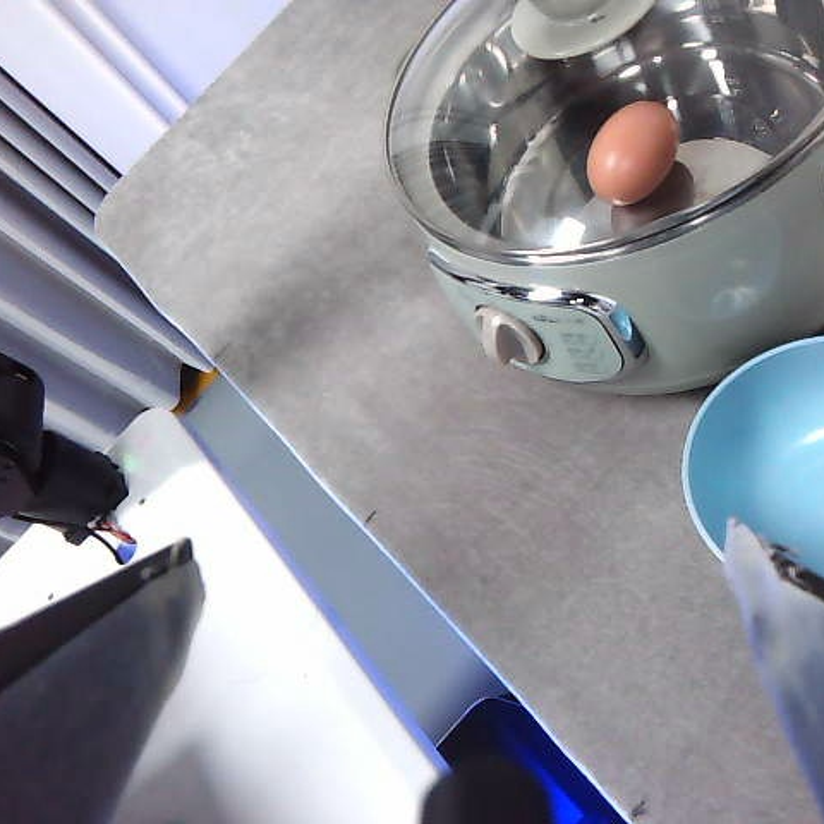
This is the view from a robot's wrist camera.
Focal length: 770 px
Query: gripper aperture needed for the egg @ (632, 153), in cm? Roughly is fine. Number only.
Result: 4
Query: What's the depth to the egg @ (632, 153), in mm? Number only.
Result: 396
